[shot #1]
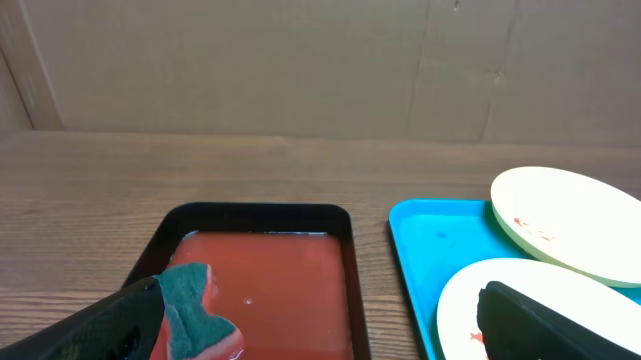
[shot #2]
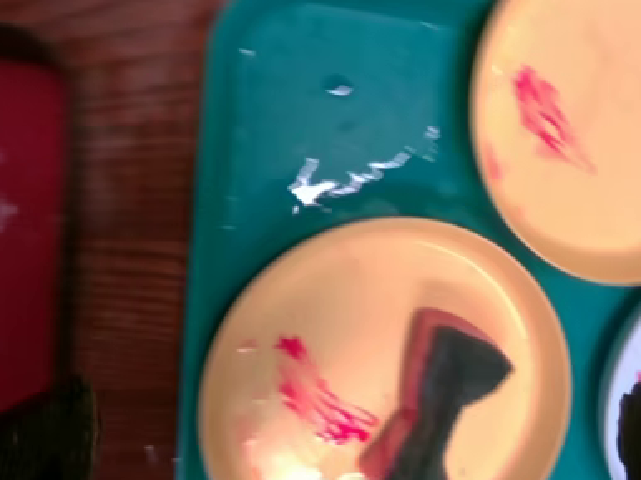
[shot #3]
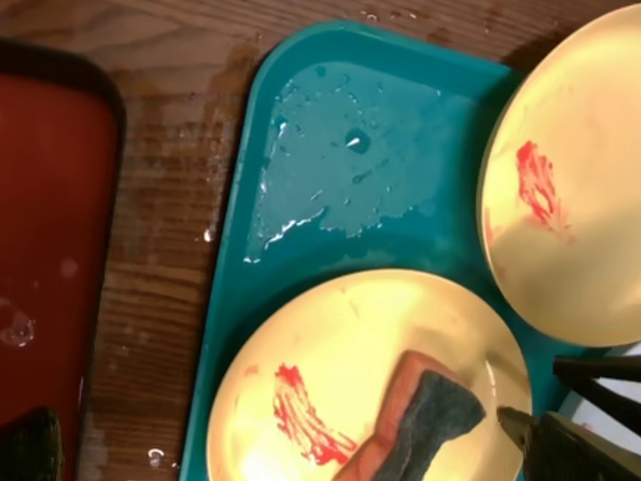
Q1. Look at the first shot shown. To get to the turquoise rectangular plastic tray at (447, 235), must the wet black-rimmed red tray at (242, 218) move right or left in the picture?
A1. Right

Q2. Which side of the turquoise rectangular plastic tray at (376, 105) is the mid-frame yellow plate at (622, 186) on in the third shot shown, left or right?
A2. Right

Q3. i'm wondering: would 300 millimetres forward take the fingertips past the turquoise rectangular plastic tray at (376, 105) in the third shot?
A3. Yes

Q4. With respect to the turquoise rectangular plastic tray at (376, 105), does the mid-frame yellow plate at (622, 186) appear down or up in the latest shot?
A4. Down

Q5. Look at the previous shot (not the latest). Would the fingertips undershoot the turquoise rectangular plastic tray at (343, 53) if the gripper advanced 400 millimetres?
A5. No

